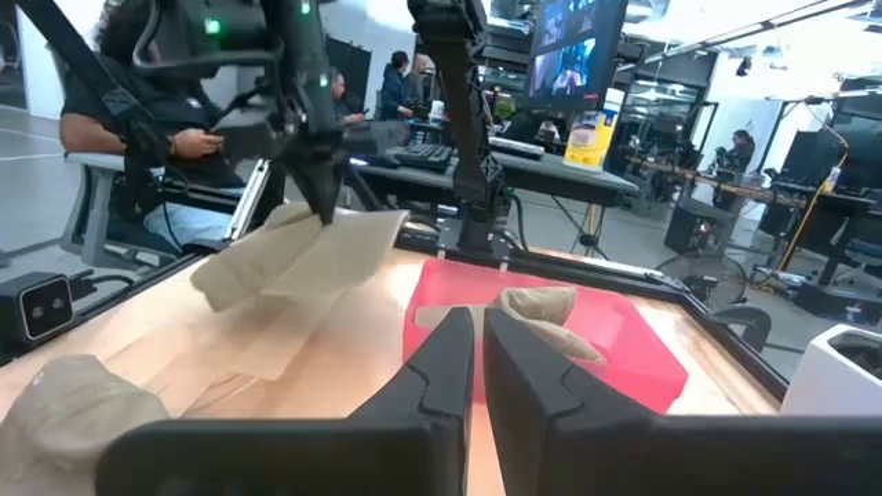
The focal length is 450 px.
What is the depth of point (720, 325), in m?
0.664
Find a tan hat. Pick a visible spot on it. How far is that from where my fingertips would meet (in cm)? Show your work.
Where the fingertips would meet: pixel (481, 326), depth ≈ 10.9 cm
Tan hat: pixel (298, 259), depth ≈ 45.1 cm
Ahead = object depth - fingertip depth = 45.1 - 10.9 = 34.2 cm
Right of the fingertips ≈ -15.2 cm
Down from the fingertips ≈ -0.9 cm
Total distance = √(ahead² + right² + down²) = √(34.2² + (-15.2)² + (-0.9)²) = 37.4 cm
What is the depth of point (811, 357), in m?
0.314
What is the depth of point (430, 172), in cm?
117.7
